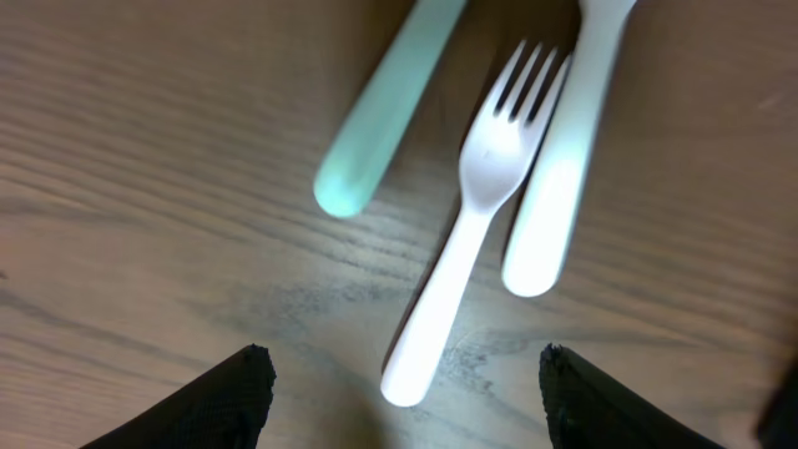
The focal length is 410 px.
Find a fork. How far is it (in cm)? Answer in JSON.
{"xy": [503, 139], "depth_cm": 14.6}
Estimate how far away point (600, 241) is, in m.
0.16
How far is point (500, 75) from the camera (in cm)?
14.3
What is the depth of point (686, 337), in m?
0.17
